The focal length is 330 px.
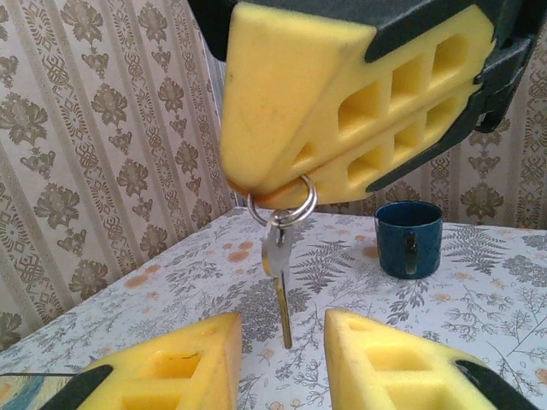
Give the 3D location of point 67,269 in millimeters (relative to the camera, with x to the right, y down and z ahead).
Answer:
(-340, 104, 536)

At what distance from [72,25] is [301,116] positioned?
63.0 centimetres

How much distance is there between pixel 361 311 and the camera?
41.6cm

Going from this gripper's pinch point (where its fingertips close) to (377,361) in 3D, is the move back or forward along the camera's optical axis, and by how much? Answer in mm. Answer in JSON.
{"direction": "back", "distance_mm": 22}

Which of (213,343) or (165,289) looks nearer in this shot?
(213,343)

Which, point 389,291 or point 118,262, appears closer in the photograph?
point 389,291

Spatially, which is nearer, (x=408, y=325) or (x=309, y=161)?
(x=309, y=161)

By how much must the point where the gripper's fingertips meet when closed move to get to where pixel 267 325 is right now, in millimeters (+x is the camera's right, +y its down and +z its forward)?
(-14, 118, 327)

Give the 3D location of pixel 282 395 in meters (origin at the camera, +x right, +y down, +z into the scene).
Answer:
(0.006, 0.185, 0.323)

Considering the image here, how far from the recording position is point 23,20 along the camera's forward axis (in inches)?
18.63

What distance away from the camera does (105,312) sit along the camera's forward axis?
50.5 centimetres

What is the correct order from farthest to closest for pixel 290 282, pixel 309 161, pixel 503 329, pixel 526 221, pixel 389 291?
pixel 526 221 → pixel 290 282 → pixel 389 291 → pixel 503 329 → pixel 309 161

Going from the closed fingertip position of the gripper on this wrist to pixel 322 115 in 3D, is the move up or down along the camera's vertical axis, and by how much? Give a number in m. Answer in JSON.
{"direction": "up", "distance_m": 0.051}

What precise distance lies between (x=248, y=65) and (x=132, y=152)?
2.042ft

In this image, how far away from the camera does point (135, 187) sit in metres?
0.636

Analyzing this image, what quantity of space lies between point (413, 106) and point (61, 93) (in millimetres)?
597

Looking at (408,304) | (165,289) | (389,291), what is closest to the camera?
(408,304)

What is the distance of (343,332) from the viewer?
0.075 meters

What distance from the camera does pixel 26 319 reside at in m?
0.491

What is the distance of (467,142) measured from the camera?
1.901 feet

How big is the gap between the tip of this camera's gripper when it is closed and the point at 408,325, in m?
0.340

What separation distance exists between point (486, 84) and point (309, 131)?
2.13 inches

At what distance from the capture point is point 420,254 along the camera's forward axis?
43.1 centimetres

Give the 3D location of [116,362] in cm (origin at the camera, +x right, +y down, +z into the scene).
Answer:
(-3.2, 3.1, 6.6)

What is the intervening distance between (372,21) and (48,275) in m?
0.605

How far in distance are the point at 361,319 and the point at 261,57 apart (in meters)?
0.065

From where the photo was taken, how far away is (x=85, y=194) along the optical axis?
0.558 metres
